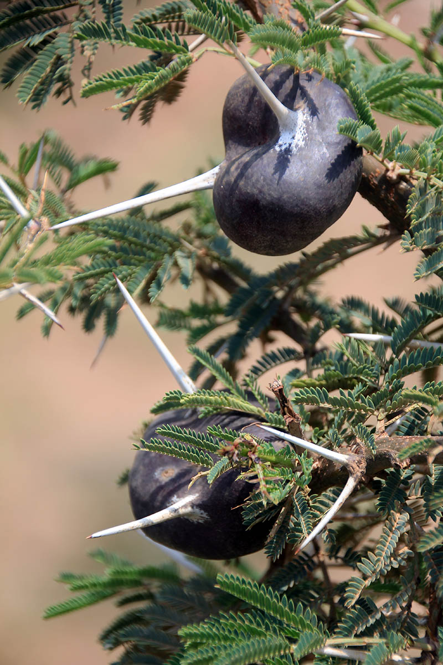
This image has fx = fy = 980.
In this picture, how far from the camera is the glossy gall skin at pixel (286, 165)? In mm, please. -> 177 mm
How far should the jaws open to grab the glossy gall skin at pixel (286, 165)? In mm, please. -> 25 mm
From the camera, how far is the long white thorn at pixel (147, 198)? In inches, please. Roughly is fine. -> 7 in
